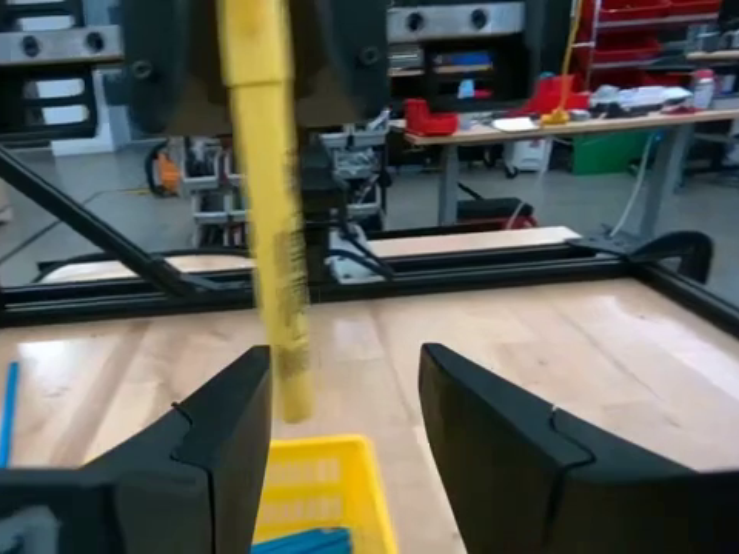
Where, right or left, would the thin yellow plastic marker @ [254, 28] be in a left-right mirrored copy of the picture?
right

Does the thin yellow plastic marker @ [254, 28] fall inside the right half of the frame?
no

